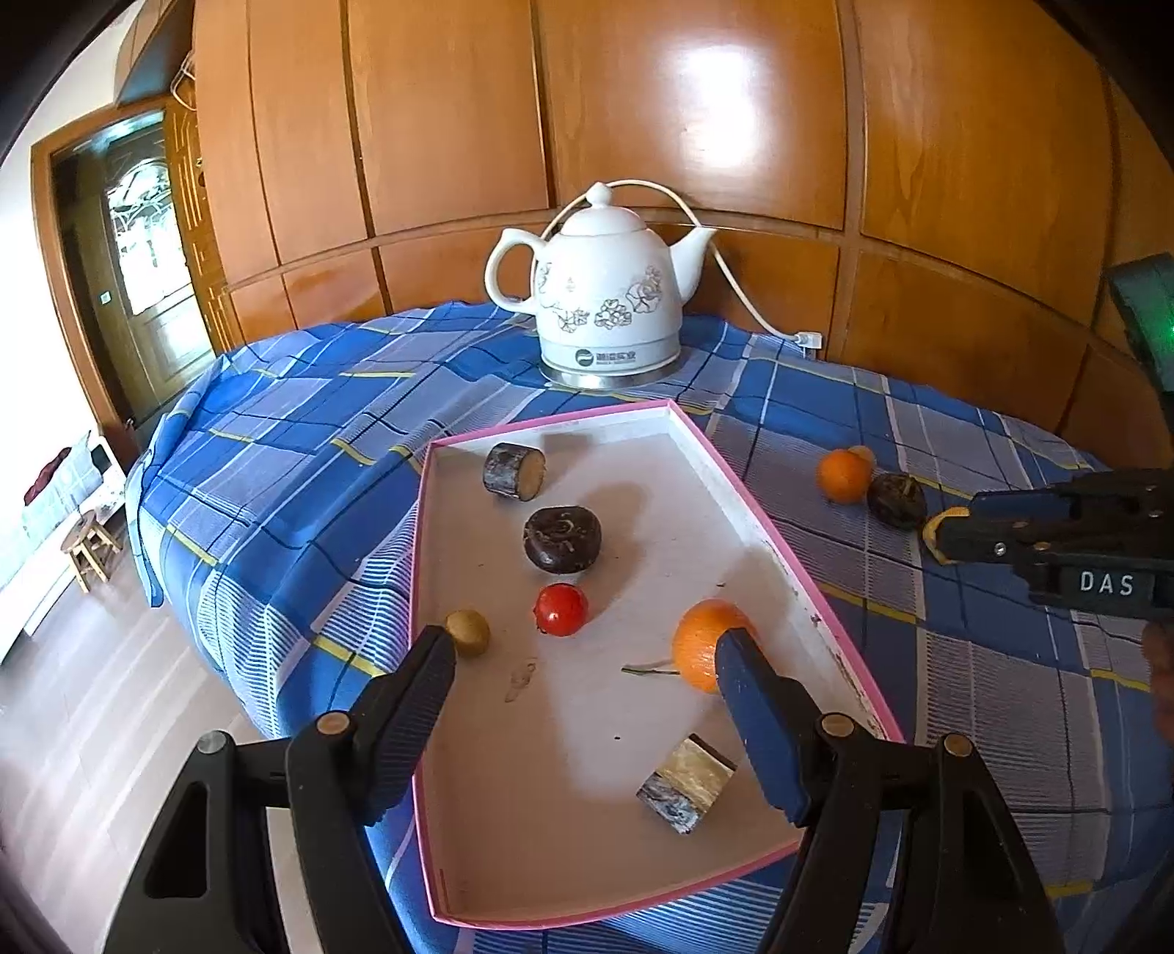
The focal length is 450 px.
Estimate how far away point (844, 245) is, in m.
0.40
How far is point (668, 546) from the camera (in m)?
0.26
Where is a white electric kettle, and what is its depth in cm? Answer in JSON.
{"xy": [609, 293], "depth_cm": 36.3}
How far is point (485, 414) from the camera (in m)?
0.40
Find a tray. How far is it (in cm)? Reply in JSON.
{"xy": [532, 820], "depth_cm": 15.0}
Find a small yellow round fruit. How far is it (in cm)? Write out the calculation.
Pixel: (467, 627)
Endpoints: (458, 610), (481, 654)
Size in pixels = √((481 - 458)² + (654 - 610)²) = 50 px
Real size ≈ 2.4 cm
Distance = focal length · real size / size in pixels = 450 · 2.4 / 50 = 21.6 cm
